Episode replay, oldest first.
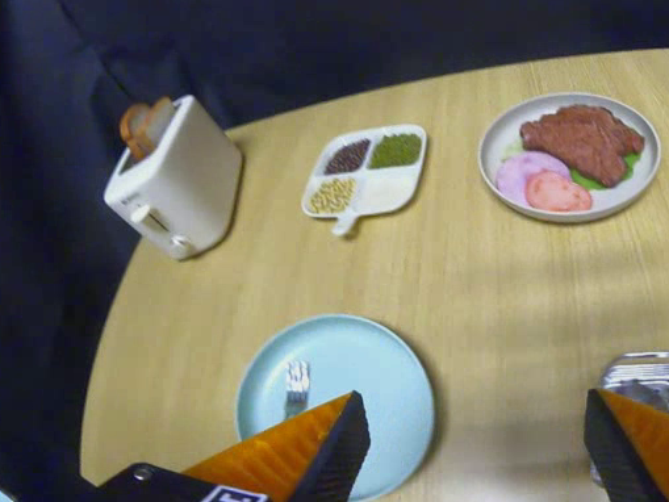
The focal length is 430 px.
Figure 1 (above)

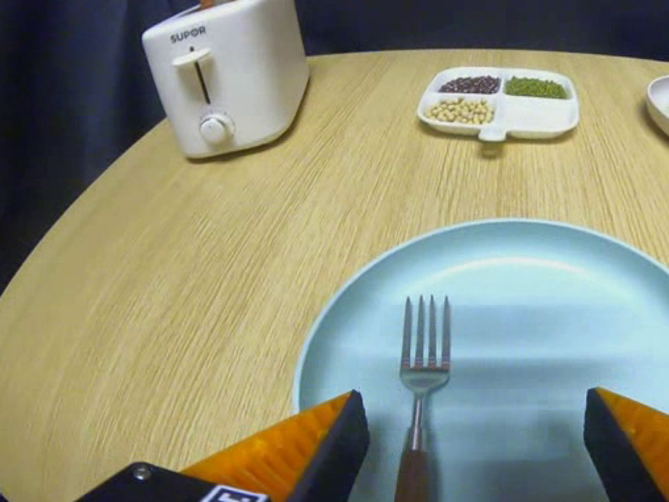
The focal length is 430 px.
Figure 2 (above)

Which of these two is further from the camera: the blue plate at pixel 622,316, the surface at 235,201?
surface at 235,201
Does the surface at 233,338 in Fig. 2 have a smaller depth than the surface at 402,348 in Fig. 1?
Yes
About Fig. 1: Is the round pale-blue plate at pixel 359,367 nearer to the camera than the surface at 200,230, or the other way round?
round pale-blue plate at pixel 359,367
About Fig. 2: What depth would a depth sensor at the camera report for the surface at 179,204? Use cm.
37.1
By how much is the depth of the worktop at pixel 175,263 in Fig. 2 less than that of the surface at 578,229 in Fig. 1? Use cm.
5.3
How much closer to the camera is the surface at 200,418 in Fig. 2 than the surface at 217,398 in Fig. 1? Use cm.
23.3
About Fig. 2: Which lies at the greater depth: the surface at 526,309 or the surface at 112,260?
surface at 112,260
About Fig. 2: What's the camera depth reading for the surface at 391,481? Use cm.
15.4
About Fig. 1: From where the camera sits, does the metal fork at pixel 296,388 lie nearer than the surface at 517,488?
No
